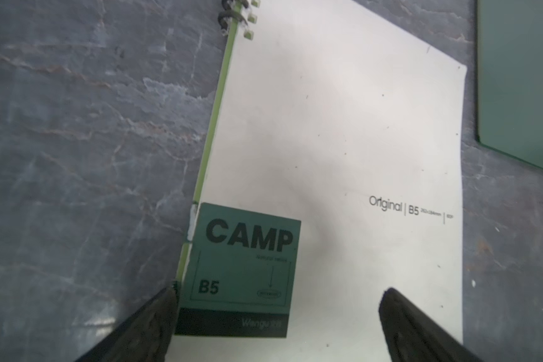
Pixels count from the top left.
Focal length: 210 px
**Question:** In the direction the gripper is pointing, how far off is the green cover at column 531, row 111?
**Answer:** 162 millimeters

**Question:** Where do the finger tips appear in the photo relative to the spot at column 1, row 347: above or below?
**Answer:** above

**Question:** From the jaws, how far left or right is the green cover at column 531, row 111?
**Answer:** 262 millimeters to the right

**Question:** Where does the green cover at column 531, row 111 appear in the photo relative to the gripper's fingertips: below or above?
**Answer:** above

